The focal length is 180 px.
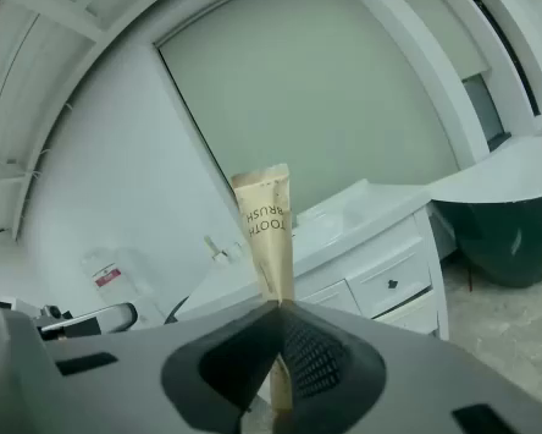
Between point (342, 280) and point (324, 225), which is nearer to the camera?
point (342, 280)

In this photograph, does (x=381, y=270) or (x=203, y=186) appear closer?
(x=381, y=270)

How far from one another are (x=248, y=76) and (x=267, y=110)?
0.950 ft

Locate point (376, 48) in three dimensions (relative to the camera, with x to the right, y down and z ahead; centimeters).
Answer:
(71.5, -116.9, 87.2)

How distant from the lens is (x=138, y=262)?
124.6cm

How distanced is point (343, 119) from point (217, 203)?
931 mm

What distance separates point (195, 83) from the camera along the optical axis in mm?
1090

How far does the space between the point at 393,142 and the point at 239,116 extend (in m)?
1.02

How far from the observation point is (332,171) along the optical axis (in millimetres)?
1086

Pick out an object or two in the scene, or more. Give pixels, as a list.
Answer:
- white sink counter (360,217)
- tan toothbrush packet (266,232)

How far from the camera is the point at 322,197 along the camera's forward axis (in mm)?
1123

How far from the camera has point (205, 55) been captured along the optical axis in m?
1.04

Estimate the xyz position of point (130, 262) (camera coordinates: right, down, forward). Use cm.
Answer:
(-111.0, 36.2, 126.2)

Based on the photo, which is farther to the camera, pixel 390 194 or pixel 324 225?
pixel 324 225

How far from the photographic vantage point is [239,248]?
3.323 ft

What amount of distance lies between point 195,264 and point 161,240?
292 millimetres

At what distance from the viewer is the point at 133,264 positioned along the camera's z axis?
126.0 centimetres

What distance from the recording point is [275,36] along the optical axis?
3.125 ft
